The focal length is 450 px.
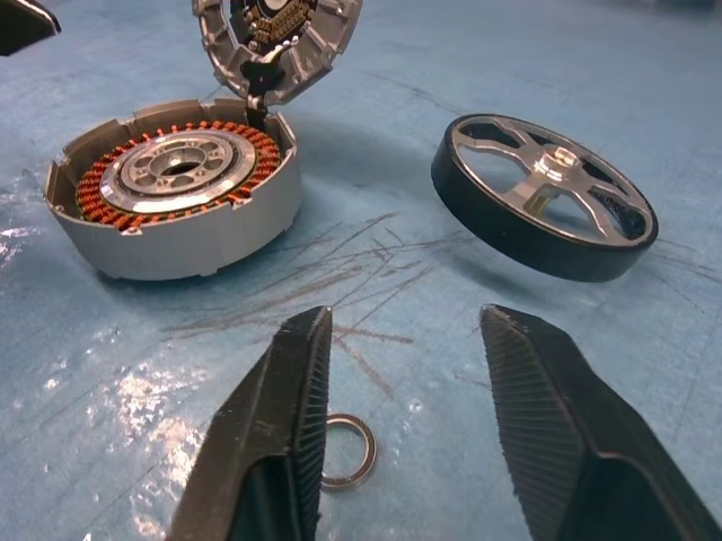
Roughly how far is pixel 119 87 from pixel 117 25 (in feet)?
0.51

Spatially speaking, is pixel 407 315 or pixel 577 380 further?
pixel 407 315

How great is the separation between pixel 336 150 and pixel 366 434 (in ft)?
0.51

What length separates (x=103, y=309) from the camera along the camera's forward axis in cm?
16.4

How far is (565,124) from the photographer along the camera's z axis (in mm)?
258

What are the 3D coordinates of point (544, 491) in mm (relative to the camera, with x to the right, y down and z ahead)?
(29, 34, 68)

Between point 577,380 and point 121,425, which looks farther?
point 121,425

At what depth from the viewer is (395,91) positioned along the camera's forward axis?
0.942 feet

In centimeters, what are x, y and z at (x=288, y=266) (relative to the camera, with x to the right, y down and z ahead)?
(-2.7, -0.2, 17.7)

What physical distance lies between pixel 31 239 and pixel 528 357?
20.9 centimetres

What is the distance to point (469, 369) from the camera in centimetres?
14.1

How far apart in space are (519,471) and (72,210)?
0.557 feet

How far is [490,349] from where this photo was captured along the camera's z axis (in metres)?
0.10

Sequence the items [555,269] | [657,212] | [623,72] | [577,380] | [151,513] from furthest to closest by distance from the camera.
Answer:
[623,72] → [657,212] → [555,269] → [151,513] → [577,380]

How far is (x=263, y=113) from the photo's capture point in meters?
0.20

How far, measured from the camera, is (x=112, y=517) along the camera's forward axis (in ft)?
0.38

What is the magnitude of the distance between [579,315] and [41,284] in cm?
20.3

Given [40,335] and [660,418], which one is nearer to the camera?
[660,418]

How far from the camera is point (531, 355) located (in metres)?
0.07

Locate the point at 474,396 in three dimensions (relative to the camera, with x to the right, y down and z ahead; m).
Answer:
(0.036, 0.038, 0.135)

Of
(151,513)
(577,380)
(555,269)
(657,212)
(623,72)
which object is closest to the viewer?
(577,380)

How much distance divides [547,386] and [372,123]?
217 millimetres

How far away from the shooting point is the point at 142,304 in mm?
165
